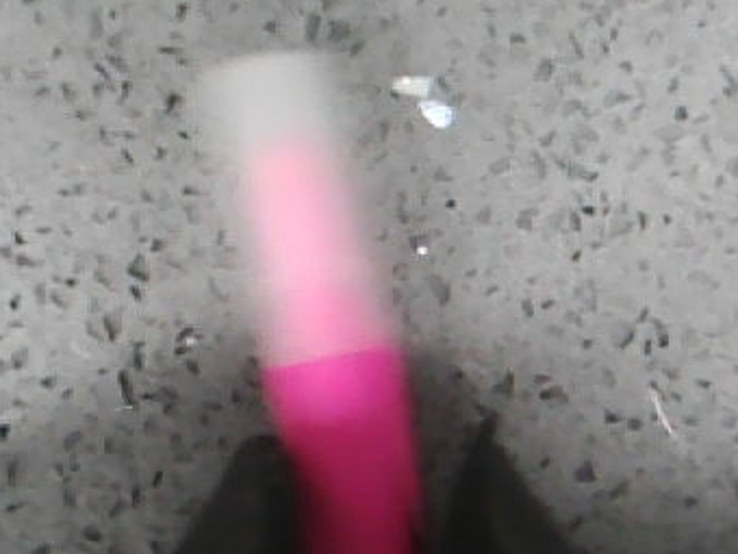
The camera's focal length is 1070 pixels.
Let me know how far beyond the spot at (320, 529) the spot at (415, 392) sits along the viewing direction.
0.02 metres
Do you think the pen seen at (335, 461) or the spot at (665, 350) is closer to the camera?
the pen seen at (335, 461)
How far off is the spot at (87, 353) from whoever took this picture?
0.13 metres
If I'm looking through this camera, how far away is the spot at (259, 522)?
0.10 metres
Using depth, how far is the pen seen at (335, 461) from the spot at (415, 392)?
0.02 metres
